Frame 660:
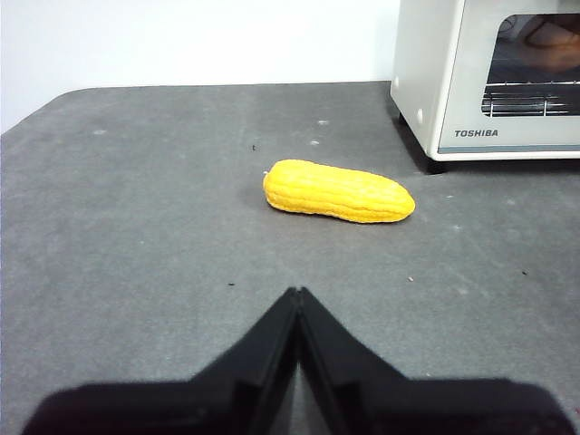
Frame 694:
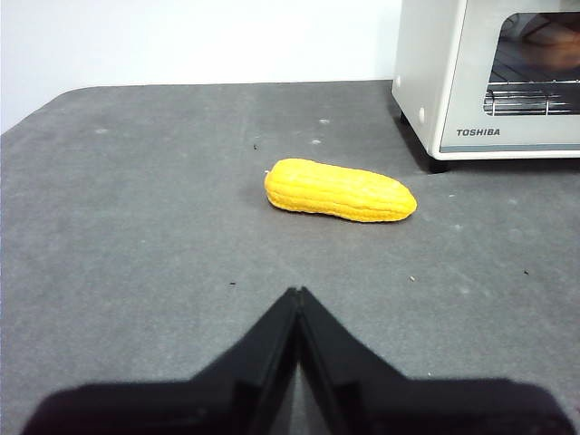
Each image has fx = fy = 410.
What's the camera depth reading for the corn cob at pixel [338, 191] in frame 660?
13.9 in
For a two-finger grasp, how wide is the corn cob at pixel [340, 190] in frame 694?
1.7 in
